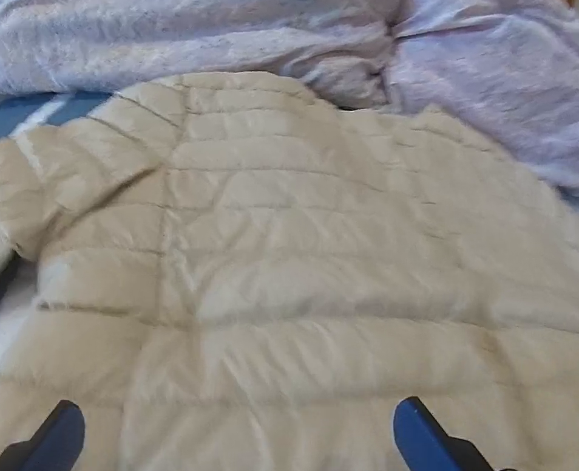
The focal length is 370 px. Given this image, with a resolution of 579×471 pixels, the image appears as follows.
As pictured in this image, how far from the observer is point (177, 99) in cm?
32.9

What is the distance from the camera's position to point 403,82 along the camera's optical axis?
455 mm

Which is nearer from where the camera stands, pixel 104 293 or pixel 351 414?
pixel 351 414

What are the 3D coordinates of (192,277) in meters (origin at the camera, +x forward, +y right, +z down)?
(0.188, -0.050, 0.021)

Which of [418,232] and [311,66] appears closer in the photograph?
[418,232]

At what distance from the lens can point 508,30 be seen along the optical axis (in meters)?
0.380

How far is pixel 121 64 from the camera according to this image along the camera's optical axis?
0.387m

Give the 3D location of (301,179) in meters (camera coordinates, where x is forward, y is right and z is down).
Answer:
(0.268, 0.009, -0.040)

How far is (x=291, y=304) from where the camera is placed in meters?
0.180

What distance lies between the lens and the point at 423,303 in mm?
196

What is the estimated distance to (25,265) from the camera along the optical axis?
0.649 ft

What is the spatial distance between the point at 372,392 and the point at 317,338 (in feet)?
0.117

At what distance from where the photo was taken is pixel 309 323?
0.568ft

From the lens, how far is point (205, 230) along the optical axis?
216 mm

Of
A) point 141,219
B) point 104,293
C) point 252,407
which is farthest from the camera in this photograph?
point 141,219

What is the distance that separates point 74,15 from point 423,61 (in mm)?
447

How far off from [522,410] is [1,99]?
63.6 cm

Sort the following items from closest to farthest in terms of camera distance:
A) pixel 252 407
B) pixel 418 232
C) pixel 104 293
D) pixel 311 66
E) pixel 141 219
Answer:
pixel 252 407
pixel 104 293
pixel 141 219
pixel 418 232
pixel 311 66

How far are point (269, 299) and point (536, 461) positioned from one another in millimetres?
168

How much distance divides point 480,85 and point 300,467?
49.6 centimetres

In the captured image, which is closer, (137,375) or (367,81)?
(137,375)

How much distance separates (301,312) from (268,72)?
33.6 centimetres

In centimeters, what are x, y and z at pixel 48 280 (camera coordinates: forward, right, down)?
(16.6, -12.5, 1.9)
